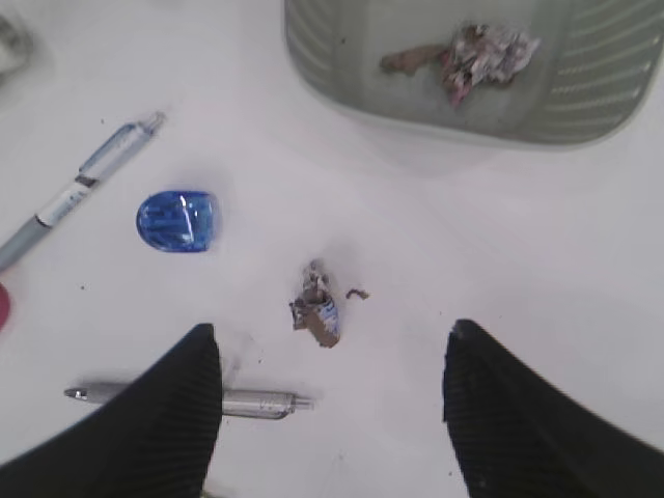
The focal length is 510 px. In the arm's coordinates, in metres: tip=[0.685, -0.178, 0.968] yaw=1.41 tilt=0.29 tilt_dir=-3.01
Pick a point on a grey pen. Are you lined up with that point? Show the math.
Grey pen: pixel (130, 139)
Spot straight below the gripper: (349, 227)
Offset right in the image ~ -0.129 m
Offset up in the image ~ 0.051 m
Image right, in the arm's axes = (cos(yaw), sin(yaw)) = (cos(1.41), sin(1.41)) = (0.160, 0.987)
Image up, in the arm's axes = (-sin(yaw), cos(yaw)) = (-0.987, 0.160)
Move = offset right * image right + offset up * image up = -0.129 * (0.160, 0.987) + 0.051 * (-0.987, 0.160) = (-0.071, -0.119) m
Goal = tip + move = (0.685, -0.178) + (-0.071, -0.119) = (0.614, -0.297) m
Length of the move = sqrt((-0.071)**2 + (-0.119)**2) = 0.139 m
Lined up (within 0.02 m)? 0.139 >= 0.02, so no
